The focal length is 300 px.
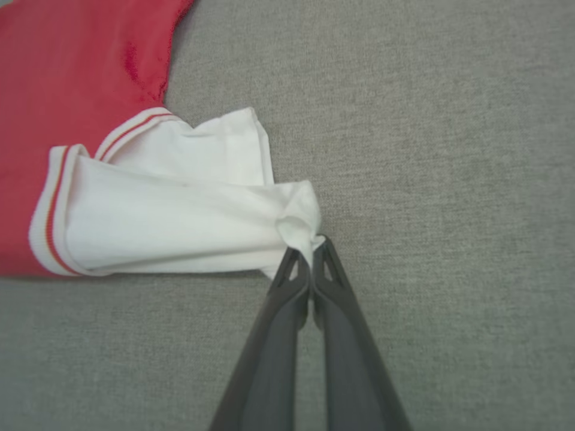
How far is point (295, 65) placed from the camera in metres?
0.165

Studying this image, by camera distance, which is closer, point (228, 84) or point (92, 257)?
point (92, 257)

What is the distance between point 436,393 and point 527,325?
41mm

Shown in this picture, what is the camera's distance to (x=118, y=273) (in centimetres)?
15.5

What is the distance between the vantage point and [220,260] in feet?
0.426

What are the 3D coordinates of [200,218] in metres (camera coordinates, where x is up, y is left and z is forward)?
(-0.001, 0.037, 0.127)

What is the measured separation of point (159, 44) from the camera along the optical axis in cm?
19.1

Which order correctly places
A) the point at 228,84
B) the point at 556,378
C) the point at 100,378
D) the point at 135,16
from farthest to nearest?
the point at 135,16, the point at 228,84, the point at 100,378, the point at 556,378

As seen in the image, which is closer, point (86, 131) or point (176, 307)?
point (176, 307)

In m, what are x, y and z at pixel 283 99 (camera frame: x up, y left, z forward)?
(0.063, 0.002, 0.159)

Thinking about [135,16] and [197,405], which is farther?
[135,16]

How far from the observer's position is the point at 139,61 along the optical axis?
0.623 ft

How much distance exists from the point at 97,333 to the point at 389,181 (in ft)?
0.525

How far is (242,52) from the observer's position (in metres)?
0.180

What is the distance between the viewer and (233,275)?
0.450 feet

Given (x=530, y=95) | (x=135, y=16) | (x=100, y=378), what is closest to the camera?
(x=530, y=95)

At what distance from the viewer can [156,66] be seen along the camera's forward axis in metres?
0.186

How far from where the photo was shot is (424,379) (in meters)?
0.106

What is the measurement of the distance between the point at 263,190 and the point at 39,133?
16.8cm

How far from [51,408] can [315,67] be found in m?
0.226

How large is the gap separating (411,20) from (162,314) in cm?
20.0

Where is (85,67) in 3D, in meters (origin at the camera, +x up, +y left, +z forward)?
(0.101, 0.137, 0.200)

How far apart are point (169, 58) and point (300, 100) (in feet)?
0.329
